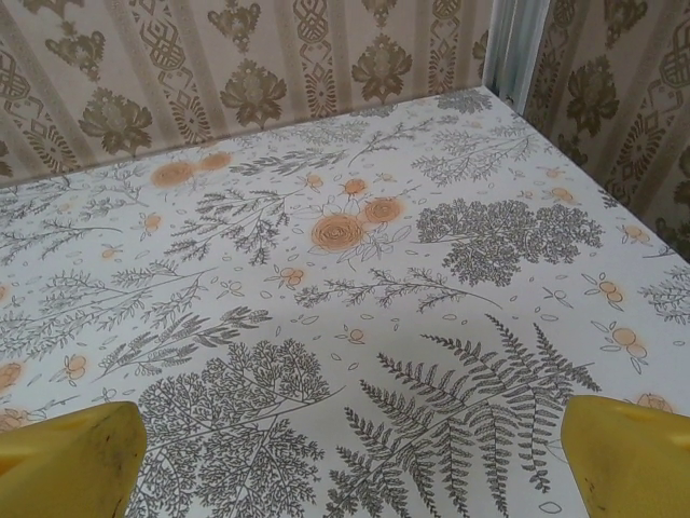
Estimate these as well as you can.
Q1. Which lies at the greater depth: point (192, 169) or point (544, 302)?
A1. Point (192, 169) is farther.

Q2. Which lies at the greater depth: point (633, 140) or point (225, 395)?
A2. Point (633, 140) is farther.

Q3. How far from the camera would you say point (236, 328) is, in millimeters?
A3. Its depth is about 269 mm.

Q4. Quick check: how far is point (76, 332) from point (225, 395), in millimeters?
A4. Estimated: 121 mm.

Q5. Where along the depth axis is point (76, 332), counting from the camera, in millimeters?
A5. The camera is 277 mm from point (76, 332).

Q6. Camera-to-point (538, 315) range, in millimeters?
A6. Approximately 258 mm.

